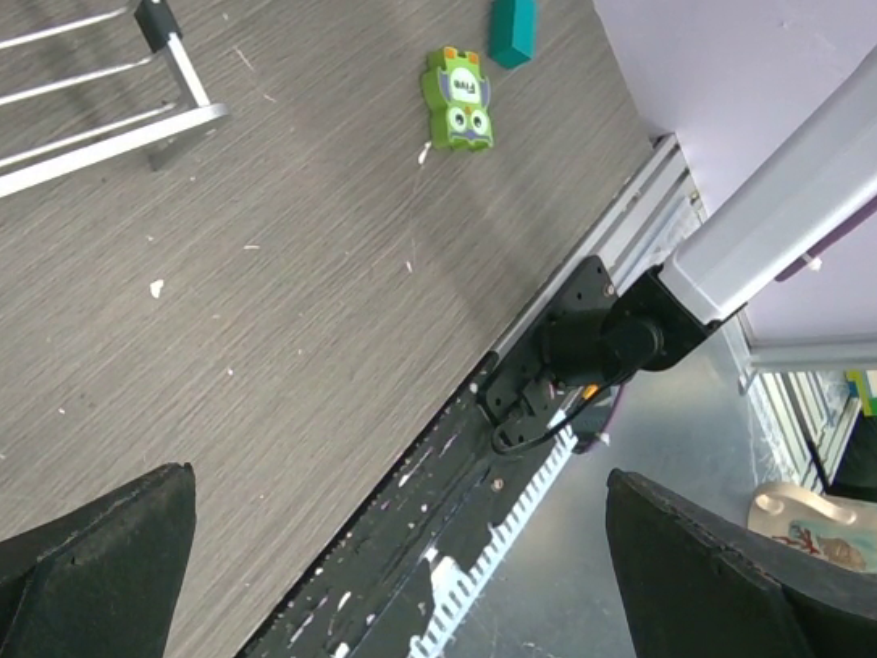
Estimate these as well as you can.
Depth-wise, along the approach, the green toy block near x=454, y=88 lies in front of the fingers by 16.4 in.
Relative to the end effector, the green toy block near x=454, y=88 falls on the right.
